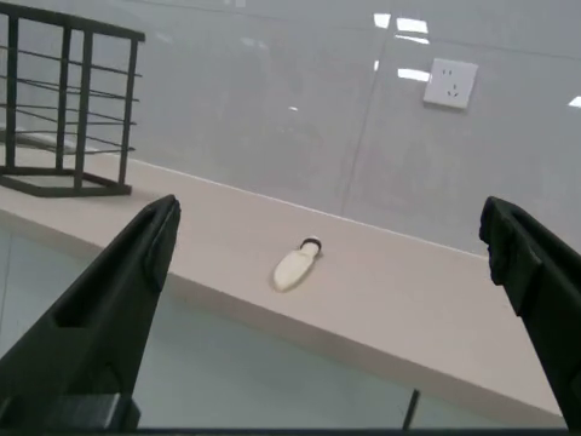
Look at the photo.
> Would you say the knife seen at (x=298, y=267) is behind the point at (x=487, y=399), depth-wise, from the camera's view?
[A] No [B] Yes
B
> Estimate the camera's range to the point at (x=159, y=92).
[A] 47.9 cm [B] 103.0 cm
B
> The point at (x=309, y=74) closer than 140 cm to the lens?
[A] Yes [B] No
A
> Does the point at (x=546, y=181) lie beyond 100 cm of the camera?
[A] No [B] Yes
A
> If I'm looking through this camera, how far away is the point at (x=536, y=187)?
[A] 27.8 cm [B] 39.2 cm [C] 55.3 cm [D] 77.8 cm
D
> How far does the point at (x=379, y=218) lie from the point of view of this shot?
[A] 88.0 cm [B] 45.4 cm
A
> Estimate, in the real 3D scene, the distance from the knife seen at (x=298, y=267) to the point at (x=309, y=74).
[A] 120.6 cm [B] 66.4 cm
B
